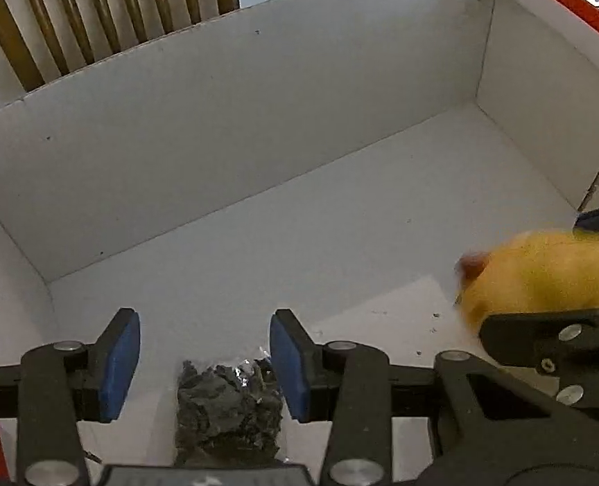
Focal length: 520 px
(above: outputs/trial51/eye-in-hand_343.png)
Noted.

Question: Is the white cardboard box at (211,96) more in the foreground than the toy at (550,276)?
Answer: no

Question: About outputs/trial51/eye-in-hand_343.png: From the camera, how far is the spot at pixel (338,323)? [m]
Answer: Depth: 0.231 m.

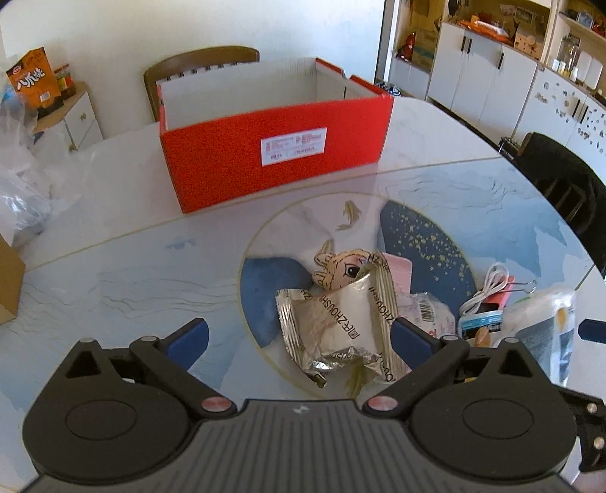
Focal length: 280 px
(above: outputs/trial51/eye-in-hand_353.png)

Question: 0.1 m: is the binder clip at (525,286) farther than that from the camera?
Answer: yes

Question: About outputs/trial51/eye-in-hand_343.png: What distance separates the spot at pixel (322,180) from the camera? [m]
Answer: Its depth is about 0.275 m.

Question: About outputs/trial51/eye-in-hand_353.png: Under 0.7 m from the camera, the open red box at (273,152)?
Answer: yes

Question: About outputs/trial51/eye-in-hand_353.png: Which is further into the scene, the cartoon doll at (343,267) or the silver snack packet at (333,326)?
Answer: Probably the cartoon doll.

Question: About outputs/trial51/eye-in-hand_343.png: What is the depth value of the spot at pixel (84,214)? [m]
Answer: It's roughly 0.222 m from the lens.

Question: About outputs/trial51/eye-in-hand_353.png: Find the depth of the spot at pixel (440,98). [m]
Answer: 2.070 m, roughly.

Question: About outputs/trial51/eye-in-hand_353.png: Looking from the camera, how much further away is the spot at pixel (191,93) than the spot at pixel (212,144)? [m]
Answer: 0.117 m more distance.

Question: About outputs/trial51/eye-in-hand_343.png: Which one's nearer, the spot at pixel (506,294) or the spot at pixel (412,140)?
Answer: The spot at pixel (506,294) is closer.

